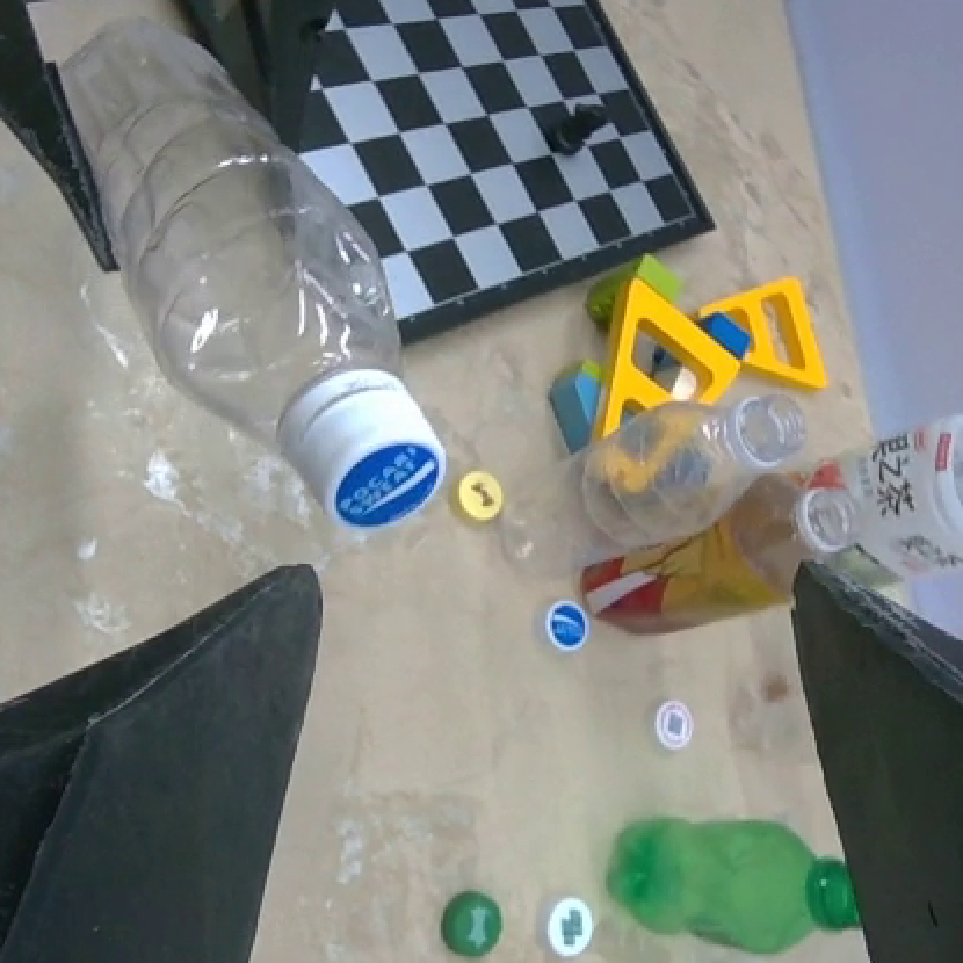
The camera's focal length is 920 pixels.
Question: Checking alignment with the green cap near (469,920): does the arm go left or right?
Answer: left

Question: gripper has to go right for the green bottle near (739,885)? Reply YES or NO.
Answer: YES

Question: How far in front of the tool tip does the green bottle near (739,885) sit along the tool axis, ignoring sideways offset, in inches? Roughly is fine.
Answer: 2in

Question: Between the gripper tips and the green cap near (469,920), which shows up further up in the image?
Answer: the gripper tips

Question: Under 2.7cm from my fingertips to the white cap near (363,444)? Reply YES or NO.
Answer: NO

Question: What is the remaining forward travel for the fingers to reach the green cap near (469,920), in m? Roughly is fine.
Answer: 0.04m

